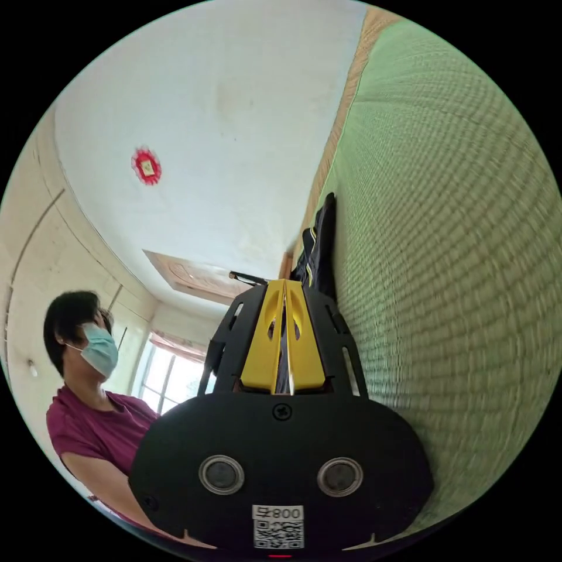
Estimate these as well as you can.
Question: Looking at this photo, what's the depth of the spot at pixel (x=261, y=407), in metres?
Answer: 0.045

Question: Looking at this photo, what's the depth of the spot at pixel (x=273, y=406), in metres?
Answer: 0.046

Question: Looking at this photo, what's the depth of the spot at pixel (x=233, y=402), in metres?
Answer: 0.046

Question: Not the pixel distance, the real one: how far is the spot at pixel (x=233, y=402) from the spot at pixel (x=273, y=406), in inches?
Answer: 0.5

